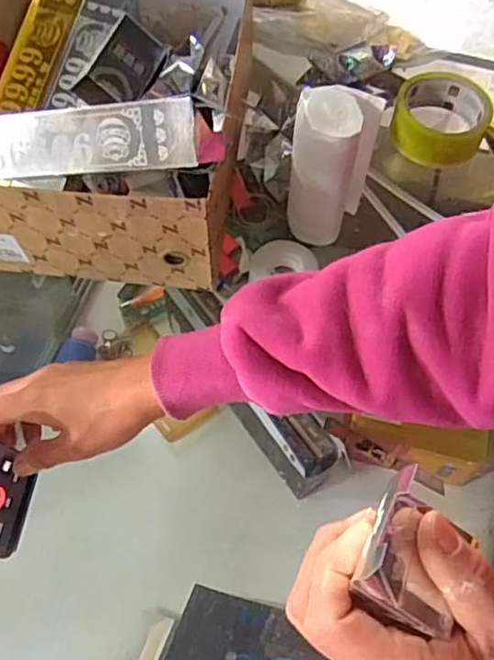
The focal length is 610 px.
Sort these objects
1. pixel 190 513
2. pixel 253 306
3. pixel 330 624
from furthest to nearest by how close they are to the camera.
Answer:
1. pixel 190 513
2. pixel 253 306
3. pixel 330 624

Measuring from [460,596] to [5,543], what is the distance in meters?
0.32

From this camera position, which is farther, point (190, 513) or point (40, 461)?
point (190, 513)

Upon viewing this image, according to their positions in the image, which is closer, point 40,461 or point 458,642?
point 458,642

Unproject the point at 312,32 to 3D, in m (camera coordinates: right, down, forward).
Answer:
(0.068, -0.303, 0.663)

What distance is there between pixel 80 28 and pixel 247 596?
0.55m

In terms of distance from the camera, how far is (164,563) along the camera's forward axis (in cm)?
63.3

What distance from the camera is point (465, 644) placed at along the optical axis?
0.723 feet

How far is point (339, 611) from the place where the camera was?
0.697 ft

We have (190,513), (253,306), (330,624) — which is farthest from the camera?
(190,513)

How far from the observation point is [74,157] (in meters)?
0.43

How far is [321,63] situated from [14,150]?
1.012 feet

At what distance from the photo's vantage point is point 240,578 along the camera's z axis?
0.63m

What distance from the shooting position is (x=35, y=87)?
0.52 m

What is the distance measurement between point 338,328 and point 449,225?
0.09 metres

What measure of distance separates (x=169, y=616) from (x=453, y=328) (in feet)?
1.45

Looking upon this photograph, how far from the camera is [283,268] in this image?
0.54 meters

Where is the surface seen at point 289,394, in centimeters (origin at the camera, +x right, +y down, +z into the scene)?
(2.6, 4.2, 36.4)

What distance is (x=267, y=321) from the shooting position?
0.36m

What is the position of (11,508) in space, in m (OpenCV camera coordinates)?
(-0.165, 0.129, 0.418)

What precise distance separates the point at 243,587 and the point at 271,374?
1.189ft

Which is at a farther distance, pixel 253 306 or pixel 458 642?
pixel 253 306

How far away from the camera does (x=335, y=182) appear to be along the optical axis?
49.9 centimetres
